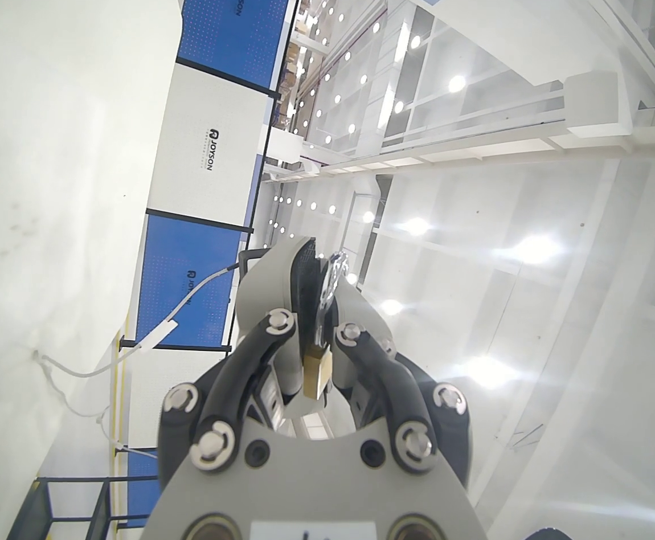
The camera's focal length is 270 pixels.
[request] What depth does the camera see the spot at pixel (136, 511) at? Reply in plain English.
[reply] I'd say 11.6 feet.
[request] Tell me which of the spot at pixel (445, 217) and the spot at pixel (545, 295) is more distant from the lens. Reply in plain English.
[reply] The spot at pixel (445, 217).
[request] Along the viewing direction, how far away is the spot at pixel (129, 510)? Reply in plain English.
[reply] About 11.5 feet.
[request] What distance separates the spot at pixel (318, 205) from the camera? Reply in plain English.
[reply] Depth: 43.4 feet.
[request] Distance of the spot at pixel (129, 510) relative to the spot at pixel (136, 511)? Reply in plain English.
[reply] About 0.3 feet.
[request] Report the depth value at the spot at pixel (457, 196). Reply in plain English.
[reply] The depth is 26.1 feet.
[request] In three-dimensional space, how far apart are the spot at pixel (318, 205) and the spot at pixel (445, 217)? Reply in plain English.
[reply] Estimated: 21.5 feet.
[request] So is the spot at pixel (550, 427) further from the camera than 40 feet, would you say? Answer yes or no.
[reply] no
